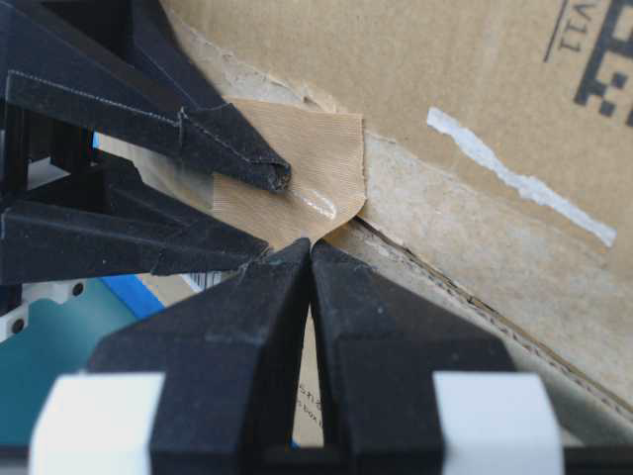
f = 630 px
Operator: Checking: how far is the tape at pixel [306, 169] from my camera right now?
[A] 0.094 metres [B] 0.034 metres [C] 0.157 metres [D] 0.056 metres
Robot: [C] 0.157 metres
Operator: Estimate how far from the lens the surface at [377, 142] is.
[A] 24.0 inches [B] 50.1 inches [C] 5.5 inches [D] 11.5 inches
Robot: [C] 5.5 inches
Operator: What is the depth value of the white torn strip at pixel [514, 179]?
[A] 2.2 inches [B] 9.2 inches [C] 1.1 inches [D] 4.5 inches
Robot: [D] 4.5 inches
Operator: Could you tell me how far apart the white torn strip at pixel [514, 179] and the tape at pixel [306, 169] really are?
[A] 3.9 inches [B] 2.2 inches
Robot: [B] 2.2 inches
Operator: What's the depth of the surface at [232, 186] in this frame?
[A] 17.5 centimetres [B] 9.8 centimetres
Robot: [A] 17.5 centimetres
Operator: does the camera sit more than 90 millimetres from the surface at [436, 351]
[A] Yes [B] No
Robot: [B] No
